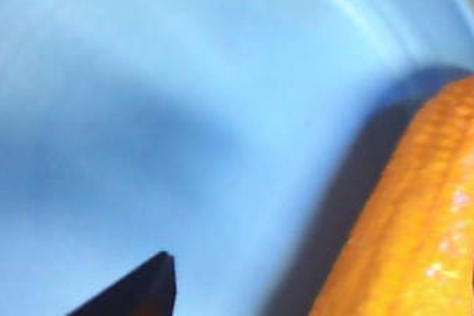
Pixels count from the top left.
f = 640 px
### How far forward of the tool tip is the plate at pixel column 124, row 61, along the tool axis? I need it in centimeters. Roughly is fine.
10 centimeters

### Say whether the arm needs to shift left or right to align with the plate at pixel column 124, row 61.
left

